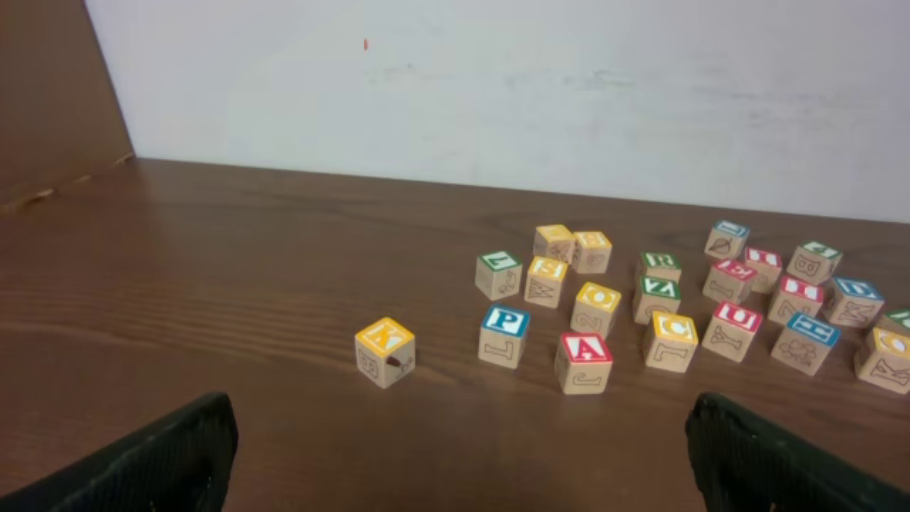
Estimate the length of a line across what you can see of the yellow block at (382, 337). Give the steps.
Actual size: about 2.9 cm
Endpoints: (366, 347), (402, 326)
Size in the image = sqrt((402 - 366)^2 + (347 - 326)^2) = 42 px
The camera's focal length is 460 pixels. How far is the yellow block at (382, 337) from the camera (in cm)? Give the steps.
Depth = focal length * actual size / size in the image = 460 * 2.9 / 42 = 31.8 cm
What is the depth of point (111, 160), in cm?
62.6
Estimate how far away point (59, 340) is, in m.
0.336
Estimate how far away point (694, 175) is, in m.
0.583
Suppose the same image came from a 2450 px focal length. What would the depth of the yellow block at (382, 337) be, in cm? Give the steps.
Depth = focal length * actual size / size in the image = 2450 * 2.9 / 42 = 169.2 cm
